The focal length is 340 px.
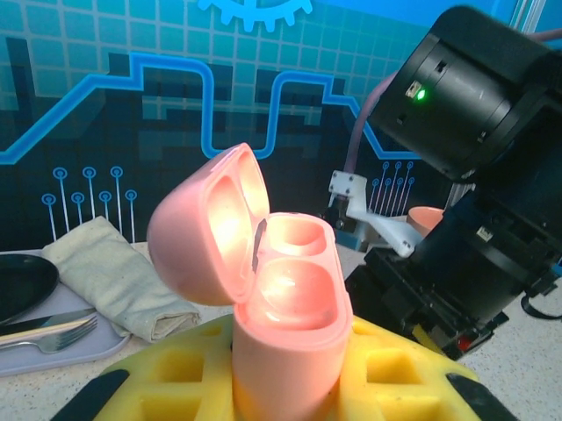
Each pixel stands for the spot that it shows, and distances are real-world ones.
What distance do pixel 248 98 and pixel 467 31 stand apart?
44.1cm

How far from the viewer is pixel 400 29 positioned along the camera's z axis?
63.0 centimetres

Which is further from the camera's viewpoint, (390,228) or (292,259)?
(390,228)

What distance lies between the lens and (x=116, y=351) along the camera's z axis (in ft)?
1.190

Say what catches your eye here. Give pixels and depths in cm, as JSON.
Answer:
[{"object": "salmon-pink charging case", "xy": [285, 325], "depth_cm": 6.0}]

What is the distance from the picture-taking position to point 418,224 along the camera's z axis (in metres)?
0.603

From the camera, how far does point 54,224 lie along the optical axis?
20.00 inches

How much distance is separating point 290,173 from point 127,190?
0.942 feet

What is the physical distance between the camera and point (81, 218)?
521 mm

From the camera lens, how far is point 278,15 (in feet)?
1.731

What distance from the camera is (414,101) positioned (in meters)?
0.164

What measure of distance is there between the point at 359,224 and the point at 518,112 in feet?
0.364

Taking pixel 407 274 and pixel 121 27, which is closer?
pixel 407 274

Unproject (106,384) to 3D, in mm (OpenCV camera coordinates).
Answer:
(-31, 31, 60)

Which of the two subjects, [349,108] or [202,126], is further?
[349,108]

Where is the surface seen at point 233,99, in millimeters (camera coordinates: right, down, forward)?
(-77, -178, 550)

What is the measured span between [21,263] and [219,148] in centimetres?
32.3

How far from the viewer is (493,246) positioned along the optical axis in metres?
0.169
